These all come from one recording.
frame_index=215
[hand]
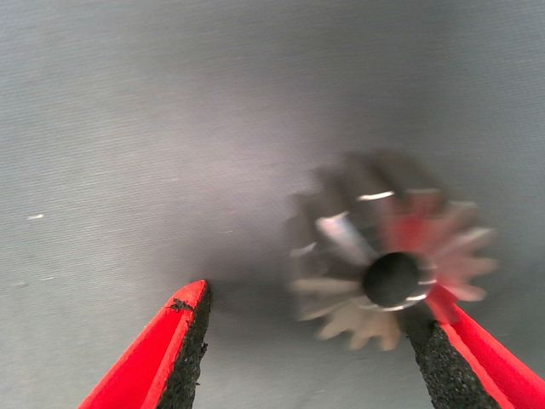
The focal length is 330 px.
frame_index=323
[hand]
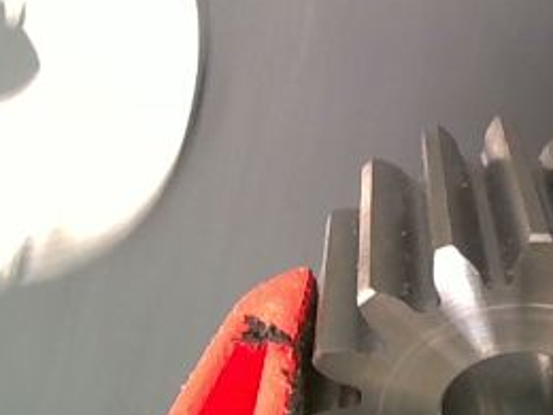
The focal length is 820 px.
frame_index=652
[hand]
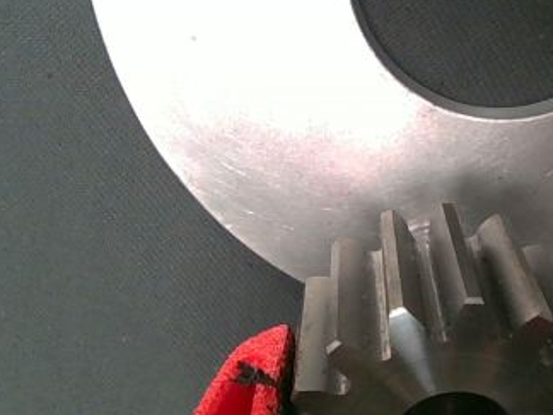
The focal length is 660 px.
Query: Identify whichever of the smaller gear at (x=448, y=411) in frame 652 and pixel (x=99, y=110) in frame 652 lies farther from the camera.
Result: Pixel (x=99, y=110) in frame 652 is the more distant one.
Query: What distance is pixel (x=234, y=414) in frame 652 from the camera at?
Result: It's 8.0 cm away.
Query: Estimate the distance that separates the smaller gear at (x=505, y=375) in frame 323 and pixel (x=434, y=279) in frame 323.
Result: Somewhere around 1.5 cm.
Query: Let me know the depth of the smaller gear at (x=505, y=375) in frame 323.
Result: Somewhere near 8.8 cm.
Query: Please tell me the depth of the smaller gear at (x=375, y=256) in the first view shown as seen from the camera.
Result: It's about 7.4 cm away.
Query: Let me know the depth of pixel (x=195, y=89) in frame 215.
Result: Approximately 7.3 cm.
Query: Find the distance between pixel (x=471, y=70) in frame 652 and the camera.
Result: Approximately 11.2 cm.
